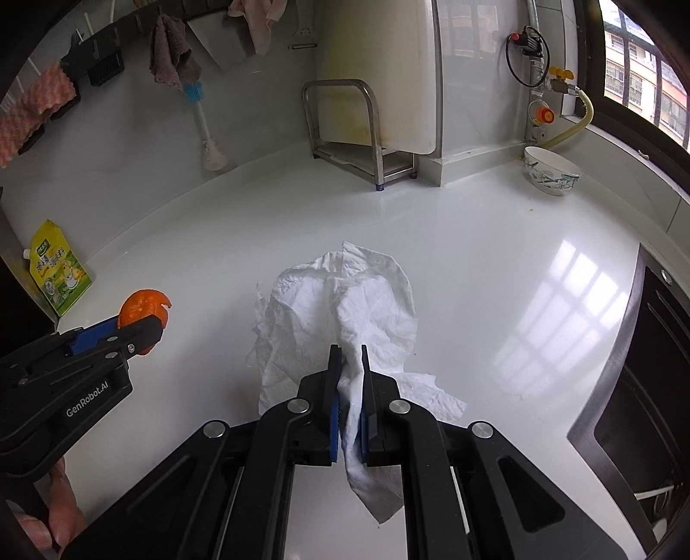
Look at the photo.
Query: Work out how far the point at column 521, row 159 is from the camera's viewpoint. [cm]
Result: 44.0 centimetres.
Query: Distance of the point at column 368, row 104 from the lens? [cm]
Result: 27.4 centimetres.
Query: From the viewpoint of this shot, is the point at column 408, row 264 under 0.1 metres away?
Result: No.
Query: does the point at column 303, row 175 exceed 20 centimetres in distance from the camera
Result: Yes.
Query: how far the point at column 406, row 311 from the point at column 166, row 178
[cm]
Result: 47.6 centimetres.
